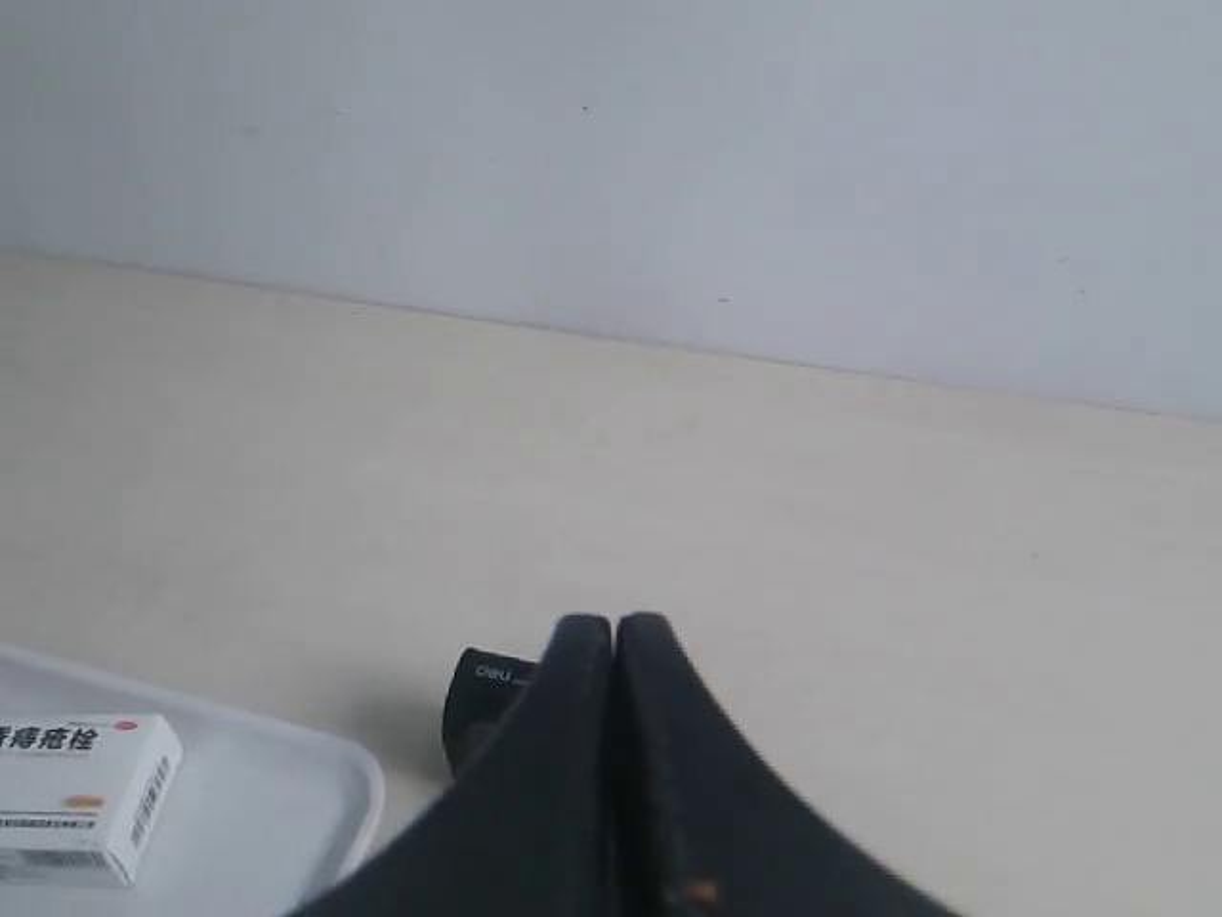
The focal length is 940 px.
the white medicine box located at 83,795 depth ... 14.7 inches
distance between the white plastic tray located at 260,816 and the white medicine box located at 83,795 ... 2.7 inches
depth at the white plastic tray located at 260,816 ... 15.8 inches
